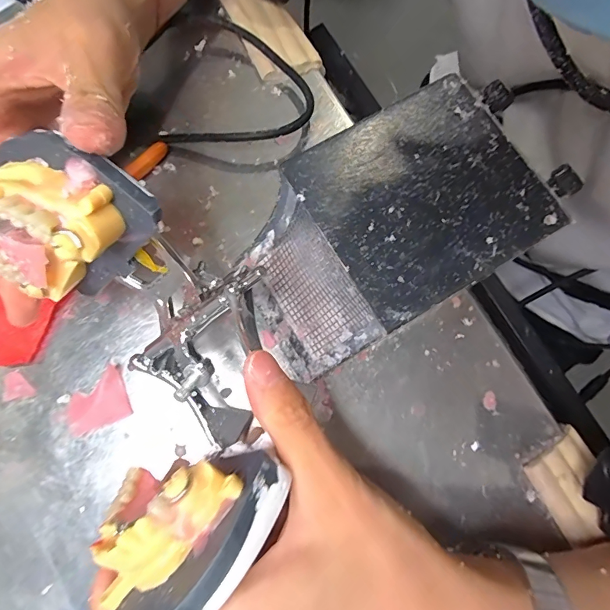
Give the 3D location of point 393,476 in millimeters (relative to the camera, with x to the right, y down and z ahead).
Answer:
(48, 93, 228)

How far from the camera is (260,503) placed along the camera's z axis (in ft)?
0.457

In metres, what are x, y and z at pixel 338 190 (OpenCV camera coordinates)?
(0.014, -0.047, 0.172)

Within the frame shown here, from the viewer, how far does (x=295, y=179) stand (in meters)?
0.172

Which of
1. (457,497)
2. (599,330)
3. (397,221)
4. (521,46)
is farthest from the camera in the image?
(599,330)

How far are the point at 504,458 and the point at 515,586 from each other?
83 mm

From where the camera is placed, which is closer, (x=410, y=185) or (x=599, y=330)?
(x=410, y=185)

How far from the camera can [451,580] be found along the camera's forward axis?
15.1cm

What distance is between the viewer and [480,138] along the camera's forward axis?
0.177 metres

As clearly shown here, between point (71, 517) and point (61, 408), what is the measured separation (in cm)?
5.7

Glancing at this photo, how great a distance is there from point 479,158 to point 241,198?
143 mm

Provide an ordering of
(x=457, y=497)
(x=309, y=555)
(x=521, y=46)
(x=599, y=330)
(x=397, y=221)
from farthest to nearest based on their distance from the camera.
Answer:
(x=599, y=330) > (x=521, y=46) > (x=457, y=497) > (x=397, y=221) > (x=309, y=555)

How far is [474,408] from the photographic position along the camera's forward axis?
0.237 meters

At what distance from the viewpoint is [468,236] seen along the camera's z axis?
169mm

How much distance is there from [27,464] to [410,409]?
0.697ft

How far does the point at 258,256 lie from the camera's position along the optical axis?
24.2cm

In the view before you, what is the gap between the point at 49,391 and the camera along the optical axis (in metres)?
0.238

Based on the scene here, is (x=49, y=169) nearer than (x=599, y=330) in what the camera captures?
Yes

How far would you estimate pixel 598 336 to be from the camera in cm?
42.7

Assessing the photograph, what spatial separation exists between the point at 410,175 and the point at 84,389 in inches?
8.10

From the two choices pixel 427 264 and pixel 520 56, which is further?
pixel 520 56

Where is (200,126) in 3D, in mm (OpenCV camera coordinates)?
(-69, -118, 277)
